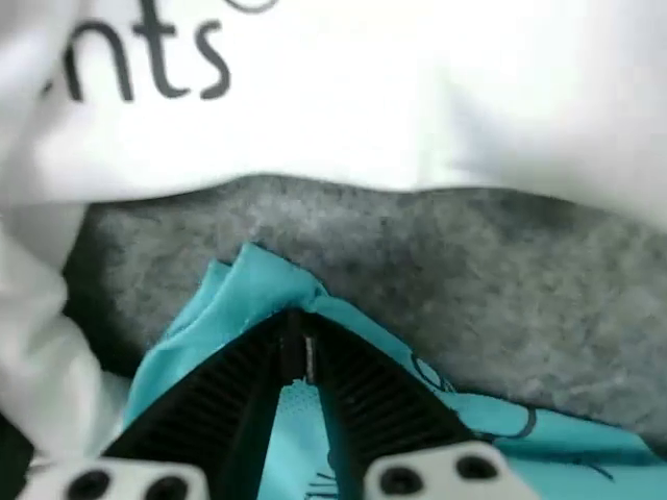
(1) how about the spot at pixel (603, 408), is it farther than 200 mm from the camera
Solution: nope
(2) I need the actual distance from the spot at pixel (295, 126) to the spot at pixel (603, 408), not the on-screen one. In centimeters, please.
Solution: My estimate is 12.3 cm.
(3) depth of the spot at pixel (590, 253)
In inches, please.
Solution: I'd say 4.7 in.
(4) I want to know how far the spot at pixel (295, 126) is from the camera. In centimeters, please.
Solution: 9.4 cm from the camera.
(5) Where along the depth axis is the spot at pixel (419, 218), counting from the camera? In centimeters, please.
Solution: It's about 11.5 cm away.
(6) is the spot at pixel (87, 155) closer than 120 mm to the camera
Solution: yep
